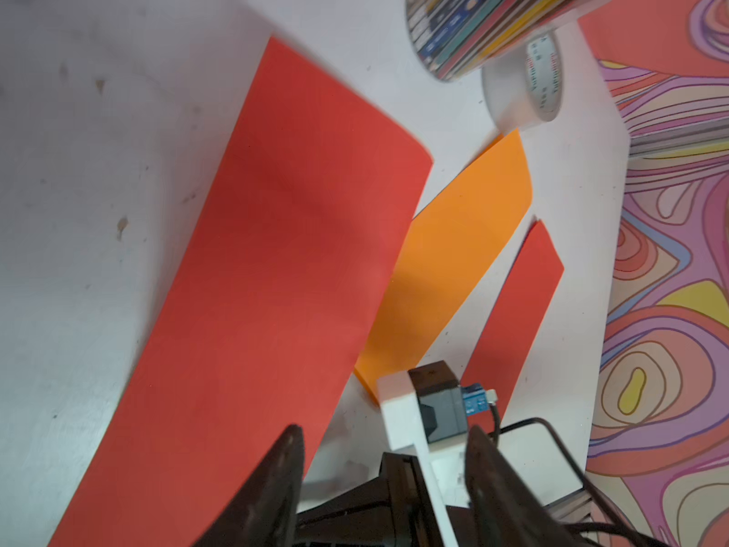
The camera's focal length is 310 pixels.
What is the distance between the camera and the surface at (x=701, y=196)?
Roughly 58.5 cm.
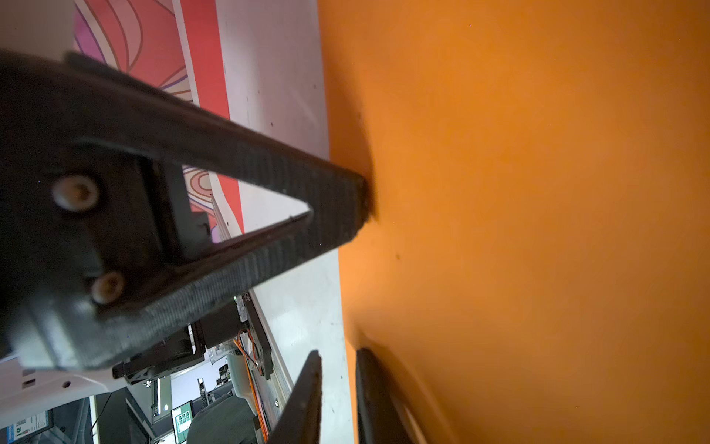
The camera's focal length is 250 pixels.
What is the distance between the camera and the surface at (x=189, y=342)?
Roughly 33.0 cm.
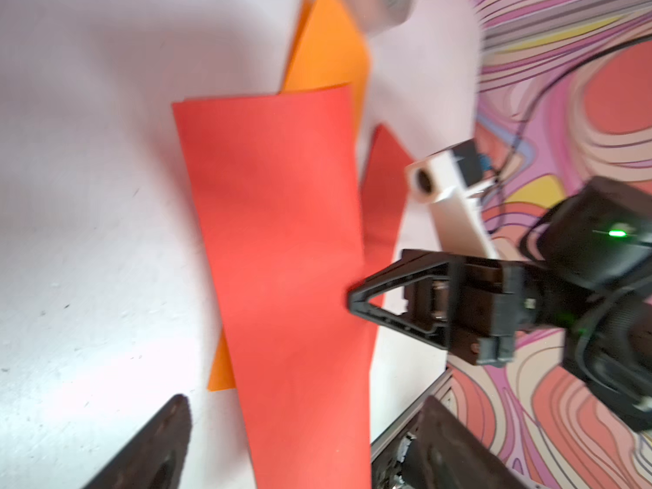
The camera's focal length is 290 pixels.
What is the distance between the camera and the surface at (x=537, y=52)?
Roughly 66.6 cm.
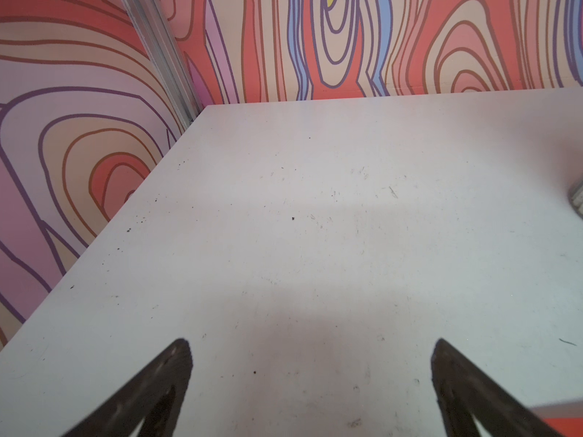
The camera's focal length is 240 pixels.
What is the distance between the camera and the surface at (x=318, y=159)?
Roughly 29.5 cm.
